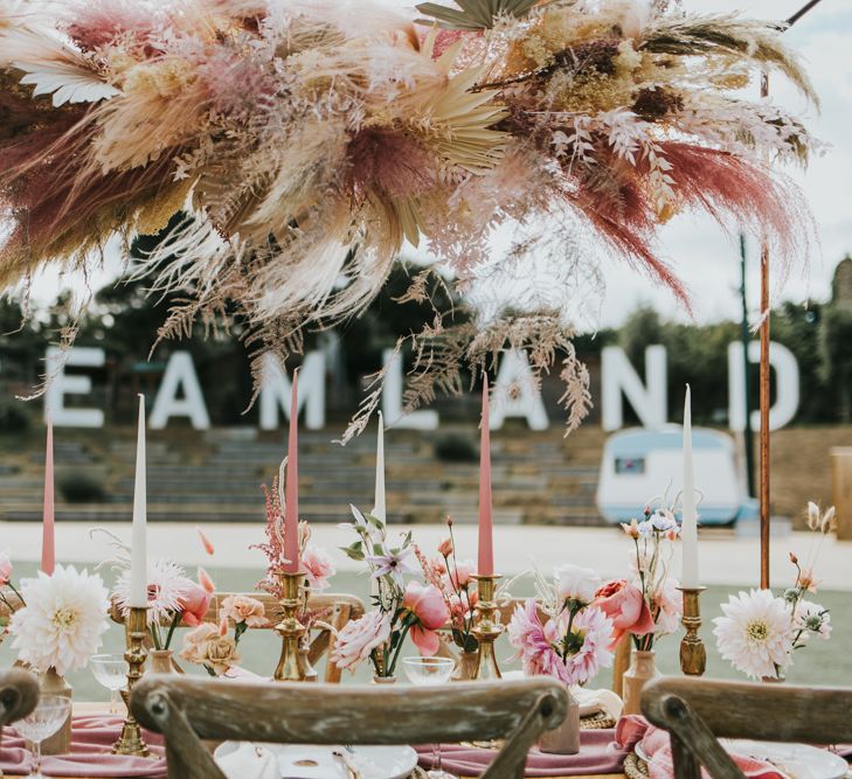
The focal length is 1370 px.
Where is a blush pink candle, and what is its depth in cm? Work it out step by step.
Location: (293, 485)
Edges: (291, 571), (296, 370)
Span in the image = sqrt((296 - 291)^2 + (571 - 370)^2) = 201 px
Real span: about 22.8 cm
Depth = focal length * real span / span in the image = 1370 * 22.8 / 201 = 155.4 cm
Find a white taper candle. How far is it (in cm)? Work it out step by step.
Location: (138, 524)
Edges: (138, 606), (140, 394)
Span in the image = sqrt((140 - 138)^2 + (606 - 394)^2) = 212 px
Real span: about 24.4 cm
Depth = focal length * real span / span in the image = 1370 * 24.4 / 212 = 157.7 cm
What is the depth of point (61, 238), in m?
1.715
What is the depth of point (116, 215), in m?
1.734
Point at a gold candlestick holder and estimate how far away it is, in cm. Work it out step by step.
Location: (133, 676)
Edges: (129, 753), (138, 606)
Span in the image = sqrt((138 - 129)^2 + (753 - 606)^2) = 147 px
Real span: about 17.0 cm
Depth = focal length * real span / span in the image = 1370 * 17.0 / 147 = 158.4 cm
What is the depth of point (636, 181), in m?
1.715
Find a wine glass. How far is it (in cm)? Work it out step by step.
Location: (110, 675)
Edges: (105, 654), (117, 713)
Span in the image = sqrt((117 - 105)^2 + (713 - 654)^2) = 60 px
Real span: about 7.5 cm
Depth = focal length * real span / span in the image = 1370 * 7.5 / 60 = 171.2 cm
